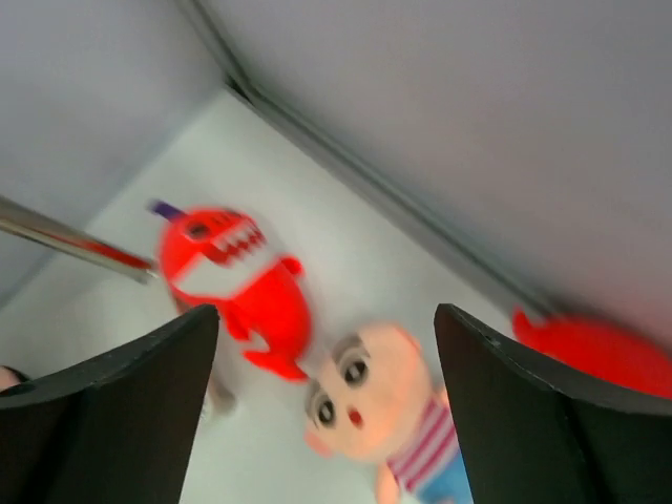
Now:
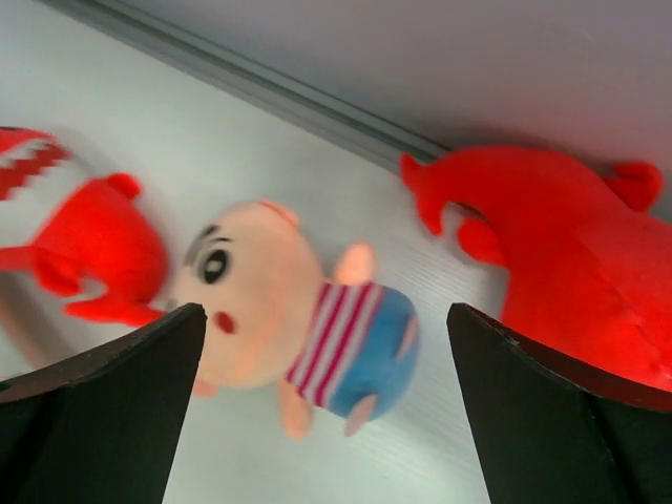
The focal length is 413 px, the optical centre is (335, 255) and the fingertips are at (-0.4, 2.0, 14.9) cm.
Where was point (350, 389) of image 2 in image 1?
[435, 490]
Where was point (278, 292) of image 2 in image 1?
[397, 405]
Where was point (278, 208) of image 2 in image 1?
[408, 335]
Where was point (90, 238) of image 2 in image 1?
[268, 305]
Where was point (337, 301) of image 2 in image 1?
[439, 418]
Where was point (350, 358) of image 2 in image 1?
[440, 467]
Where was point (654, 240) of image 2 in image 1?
out of view
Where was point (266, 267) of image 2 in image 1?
[391, 385]
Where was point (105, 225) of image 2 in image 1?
[281, 297]
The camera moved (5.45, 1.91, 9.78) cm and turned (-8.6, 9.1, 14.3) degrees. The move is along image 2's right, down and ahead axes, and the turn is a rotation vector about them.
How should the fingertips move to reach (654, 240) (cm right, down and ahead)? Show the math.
Same point in image 1: out of view, so can't triangulate
Depth by eye ~ 19.1 cm
Right of the camera ~ 15.0 cm
Down from the camera ~ -0.7 cm
From the fingertips = (right, down, depth) - fingertips = (15.0, -0.7, 19.1) - (-0.4, 2.0, 14.9) = (15.4, -2.7, 4.2) cm
Between the fingers? no
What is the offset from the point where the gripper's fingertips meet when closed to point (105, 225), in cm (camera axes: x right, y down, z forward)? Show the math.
Same point in image 1: (281, 297)
Lens distortion: small
Without the rotation = (281, 297) rotated by (8.6, -9.1, -14.3) degrees = (218, 256)
Disparity in x = 218 - 105 = 113 px
Pixels from centre = 218 - 335 = -117 px
Depth = (focal length * move right - pixels from centre * move ahead) / disparity = (413 * 5.45 - (-117) * 9.78) / 113 = (2250.85 - (-1144.26)) / 113 = 3395.11 / 113 = 30.0 cm
Right of the camera ~ -16.9 cm
Down from the camera ~ -2.2 cm
From the fingertips = (right, down, depth) - fingertips = (-16.9, -2.2, 30.0) - (-0.4, 2.0, 14.9) = (-16.5, -4.2, 15.1) cm
Between the fingers? no
